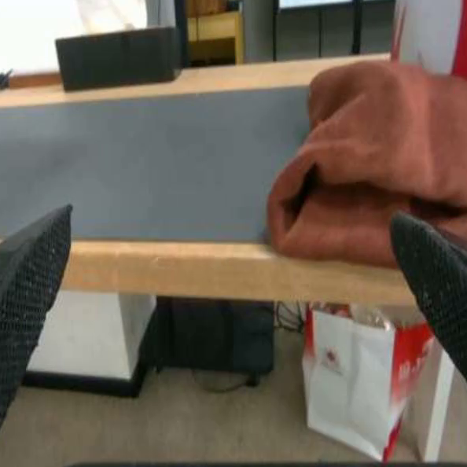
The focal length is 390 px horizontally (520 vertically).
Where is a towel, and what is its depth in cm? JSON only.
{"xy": [400, 154], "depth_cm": 18.6}
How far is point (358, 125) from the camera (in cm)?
21.6
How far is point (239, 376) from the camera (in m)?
1.133
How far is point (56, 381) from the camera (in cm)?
119.4
